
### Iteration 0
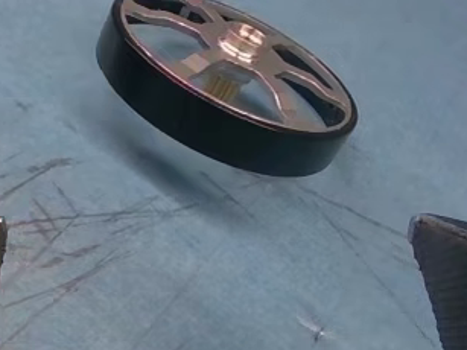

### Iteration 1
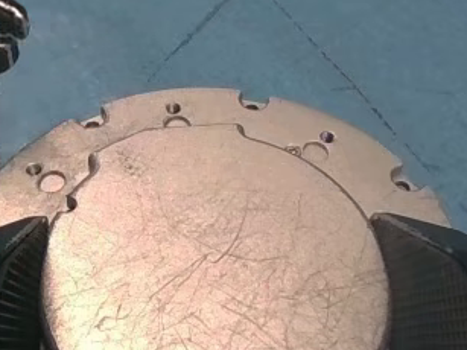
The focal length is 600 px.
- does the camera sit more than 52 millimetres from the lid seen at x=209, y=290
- Yes
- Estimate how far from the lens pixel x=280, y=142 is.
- 119 millimetres
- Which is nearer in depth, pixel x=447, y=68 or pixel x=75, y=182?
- Pixel x=75, y=182
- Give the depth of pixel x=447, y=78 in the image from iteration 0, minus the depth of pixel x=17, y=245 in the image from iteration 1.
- 185 millimetres
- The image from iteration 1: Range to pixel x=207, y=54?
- 179 millimetres
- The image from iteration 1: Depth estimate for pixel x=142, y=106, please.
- 121 millimetres
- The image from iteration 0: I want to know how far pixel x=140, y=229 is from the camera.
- 170 millimetres
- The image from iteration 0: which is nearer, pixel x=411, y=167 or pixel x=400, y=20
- Pixel x=411, y=167
